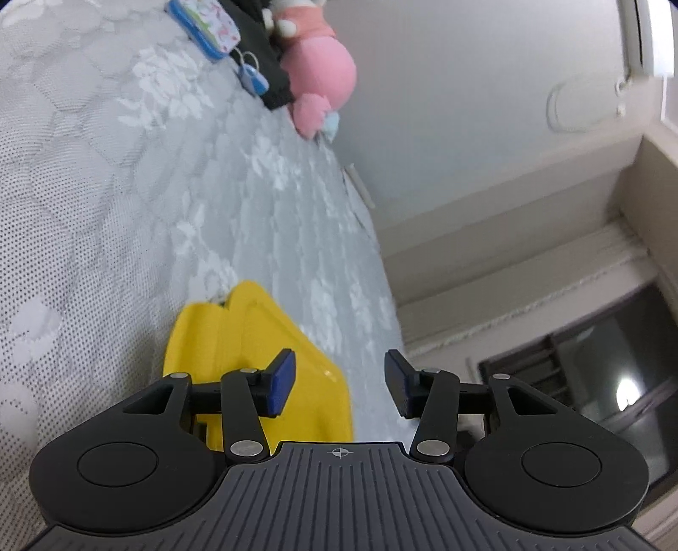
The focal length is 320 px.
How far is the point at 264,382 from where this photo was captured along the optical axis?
0.326ft

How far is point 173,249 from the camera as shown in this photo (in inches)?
9.24

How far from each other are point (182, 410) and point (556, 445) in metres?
0.09

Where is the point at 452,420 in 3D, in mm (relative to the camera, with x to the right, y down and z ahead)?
(29, 36, 71)

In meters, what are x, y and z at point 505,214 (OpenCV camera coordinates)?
(0.900, -0.351, 1.537)

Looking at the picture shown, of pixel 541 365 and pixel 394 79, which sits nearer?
pixel 394 79

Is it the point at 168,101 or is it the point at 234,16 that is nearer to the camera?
the point at 168,101

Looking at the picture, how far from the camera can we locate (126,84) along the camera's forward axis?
0.687ft

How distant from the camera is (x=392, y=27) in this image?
86.5cm

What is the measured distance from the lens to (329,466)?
0.183 feet

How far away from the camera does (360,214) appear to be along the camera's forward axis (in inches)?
47.24

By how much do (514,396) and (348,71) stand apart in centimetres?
94.6

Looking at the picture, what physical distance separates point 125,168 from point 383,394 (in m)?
0.61

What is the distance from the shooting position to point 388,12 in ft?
2.69

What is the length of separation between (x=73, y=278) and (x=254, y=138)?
1.368ft

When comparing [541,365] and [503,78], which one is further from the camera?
[541,365]

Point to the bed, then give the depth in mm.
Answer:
[106, 211], 173 mm

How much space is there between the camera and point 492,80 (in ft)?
3.36
